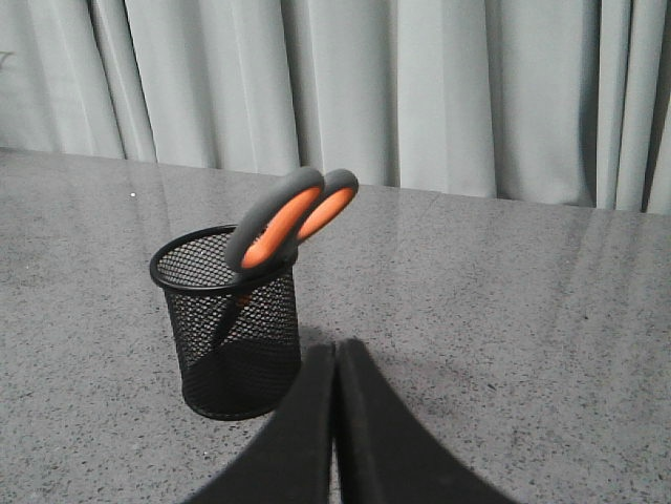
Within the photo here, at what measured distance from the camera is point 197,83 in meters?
0.793

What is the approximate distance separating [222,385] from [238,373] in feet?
0.043

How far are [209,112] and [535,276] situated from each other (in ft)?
1.869

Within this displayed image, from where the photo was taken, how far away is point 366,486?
0.063 m

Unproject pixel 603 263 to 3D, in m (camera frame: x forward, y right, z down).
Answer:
(0.485, 0.247, 0.021)

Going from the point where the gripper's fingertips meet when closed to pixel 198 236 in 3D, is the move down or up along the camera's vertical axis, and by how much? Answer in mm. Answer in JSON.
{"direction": "up", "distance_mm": 35}

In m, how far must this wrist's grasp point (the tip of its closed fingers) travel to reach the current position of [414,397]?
0.229

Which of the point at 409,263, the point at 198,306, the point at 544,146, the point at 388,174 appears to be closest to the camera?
the point at 198,306

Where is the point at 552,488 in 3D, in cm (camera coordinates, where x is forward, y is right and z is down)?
(26.6, 10.9, 12.7)

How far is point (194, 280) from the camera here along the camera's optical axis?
347 millimetres

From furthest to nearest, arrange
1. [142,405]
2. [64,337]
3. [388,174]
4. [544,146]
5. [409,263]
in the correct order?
[388,174] → [544,146] → [409,263] → [64,337] → [142,405]

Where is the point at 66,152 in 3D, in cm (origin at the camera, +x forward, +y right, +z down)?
(97.1, -51.1, -16.5)

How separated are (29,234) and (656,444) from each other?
63.6cm

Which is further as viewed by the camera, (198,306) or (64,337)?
(64,337)

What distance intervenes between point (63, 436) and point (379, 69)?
0.554m

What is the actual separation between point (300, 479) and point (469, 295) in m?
0.394

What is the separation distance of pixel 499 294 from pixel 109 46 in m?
0.711

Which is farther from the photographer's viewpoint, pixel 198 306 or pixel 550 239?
pixel 550 239

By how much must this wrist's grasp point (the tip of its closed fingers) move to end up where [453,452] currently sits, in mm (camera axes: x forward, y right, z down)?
(172, 63, 86)

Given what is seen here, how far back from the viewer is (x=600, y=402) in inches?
12.57

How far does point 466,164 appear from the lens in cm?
66.6

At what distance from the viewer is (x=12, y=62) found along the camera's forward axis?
0.936 m

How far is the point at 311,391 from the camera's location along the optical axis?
9.0cm

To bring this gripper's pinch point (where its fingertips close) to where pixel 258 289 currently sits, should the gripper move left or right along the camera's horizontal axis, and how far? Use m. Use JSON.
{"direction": "left", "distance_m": 0.046}

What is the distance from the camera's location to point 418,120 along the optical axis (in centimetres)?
67.0

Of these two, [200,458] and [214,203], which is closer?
[200,458]

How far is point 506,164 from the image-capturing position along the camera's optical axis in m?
0.684
